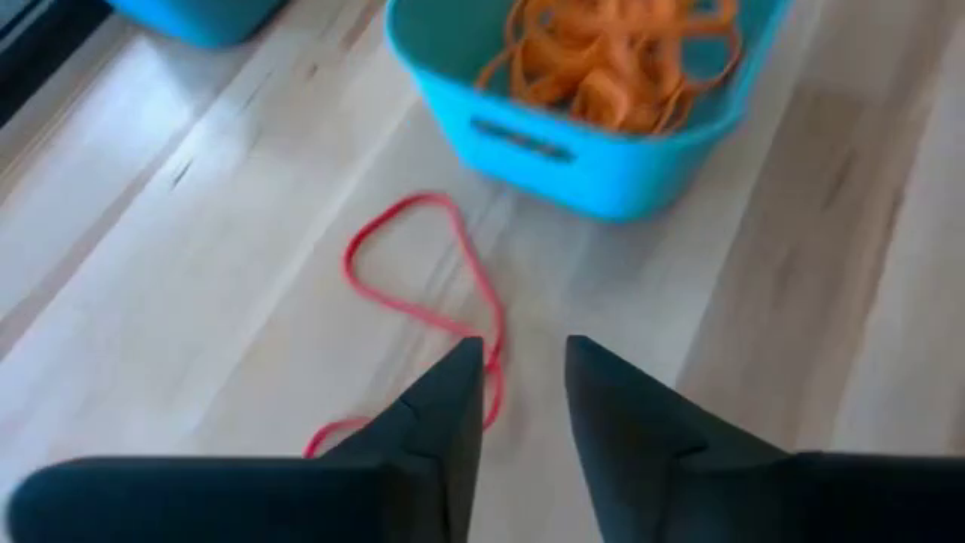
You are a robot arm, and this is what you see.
distance from camera to the teal basket seen at [611, 174]?
A) 7.8 centimetres
B) 13.1 centimetres
Answer:
B) 13.1 centimetres
What lateral and vertical jog brings the TCP onto the line toward the teal basket seen at [611, 174]?
A) left 2.3 centimetres; down 3.6 centimetres
B) right 2.3 centimetres; down 3.6 centimetres
C) right 2.3 centimetres; up 3.6 centimetres
D) left 2.3 centimetres; up 3.6 centimetres
Answer:
C) right 2.3 centimetres; up 3.6 centimetres
